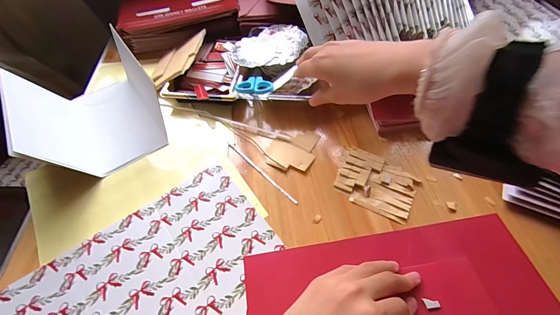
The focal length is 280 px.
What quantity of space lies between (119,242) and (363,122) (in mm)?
317

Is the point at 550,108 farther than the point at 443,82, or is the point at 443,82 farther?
the point at 443,82

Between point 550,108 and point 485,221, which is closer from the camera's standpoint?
point 550,108

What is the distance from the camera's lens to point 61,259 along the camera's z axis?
0.889 ft

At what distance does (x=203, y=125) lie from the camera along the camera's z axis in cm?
38.0

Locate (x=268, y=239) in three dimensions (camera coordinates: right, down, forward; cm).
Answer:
(-1.1, 8.2, 27.6)

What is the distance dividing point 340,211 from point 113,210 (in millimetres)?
247

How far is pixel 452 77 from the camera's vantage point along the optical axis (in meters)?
0.169

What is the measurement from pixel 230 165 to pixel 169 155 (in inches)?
3.24

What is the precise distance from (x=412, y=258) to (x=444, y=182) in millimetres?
102

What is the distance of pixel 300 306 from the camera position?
206 millimetres

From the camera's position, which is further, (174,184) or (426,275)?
(174,184)

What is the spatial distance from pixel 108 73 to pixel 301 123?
0.360 m

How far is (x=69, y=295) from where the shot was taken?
0.253 meters

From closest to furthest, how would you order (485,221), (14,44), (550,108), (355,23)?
(550,108), (485,221), (355,23), (14,44)

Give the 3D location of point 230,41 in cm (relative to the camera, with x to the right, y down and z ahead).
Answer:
(-8.3, -19.5, 46.5)

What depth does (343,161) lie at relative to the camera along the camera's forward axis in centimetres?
32.7

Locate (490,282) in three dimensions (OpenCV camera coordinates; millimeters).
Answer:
(176, 105, 231)

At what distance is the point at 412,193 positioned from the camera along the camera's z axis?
300 millimetres

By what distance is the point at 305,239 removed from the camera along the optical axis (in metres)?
0.275

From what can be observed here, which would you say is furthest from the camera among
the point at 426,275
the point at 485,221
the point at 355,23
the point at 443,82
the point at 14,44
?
the point at 14,44

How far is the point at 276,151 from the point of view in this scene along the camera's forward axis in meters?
0.342

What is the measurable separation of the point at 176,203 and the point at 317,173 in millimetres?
163
